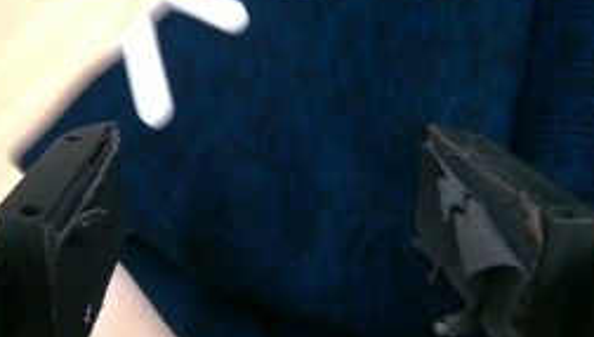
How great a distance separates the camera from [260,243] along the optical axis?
0.13 metres

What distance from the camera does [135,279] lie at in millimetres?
139

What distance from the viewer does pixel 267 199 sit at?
12.7 cm

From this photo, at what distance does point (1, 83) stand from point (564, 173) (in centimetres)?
17.7

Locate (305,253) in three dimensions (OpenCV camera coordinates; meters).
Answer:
(0.001, 0.020, 0.127)

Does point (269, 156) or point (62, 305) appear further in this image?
point (269, 156)

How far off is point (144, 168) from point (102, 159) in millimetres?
35

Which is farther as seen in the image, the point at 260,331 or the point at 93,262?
the point at 260,331

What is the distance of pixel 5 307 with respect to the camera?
6.2cm

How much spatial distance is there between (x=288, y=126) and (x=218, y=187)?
23 mm

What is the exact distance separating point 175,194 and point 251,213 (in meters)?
0.02

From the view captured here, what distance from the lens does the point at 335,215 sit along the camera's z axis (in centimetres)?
12.7

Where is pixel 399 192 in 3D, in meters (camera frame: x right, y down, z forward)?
(0.021, 0.005, 0.114)

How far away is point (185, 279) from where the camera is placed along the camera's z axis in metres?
0.14

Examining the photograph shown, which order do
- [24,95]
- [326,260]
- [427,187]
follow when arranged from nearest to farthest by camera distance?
[427,187], [326,260], [24,95]

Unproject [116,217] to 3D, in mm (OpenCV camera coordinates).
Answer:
(-33, 9, 90)

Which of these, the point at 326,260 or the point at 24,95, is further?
the point at 24,95

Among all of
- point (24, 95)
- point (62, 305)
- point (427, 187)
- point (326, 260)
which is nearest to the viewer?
point (62, 305)

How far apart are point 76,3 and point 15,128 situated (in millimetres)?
59

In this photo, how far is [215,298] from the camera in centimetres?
13.6

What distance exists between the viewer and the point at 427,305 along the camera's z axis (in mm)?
108

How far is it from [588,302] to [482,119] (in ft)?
0.20

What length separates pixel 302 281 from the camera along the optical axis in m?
0.13
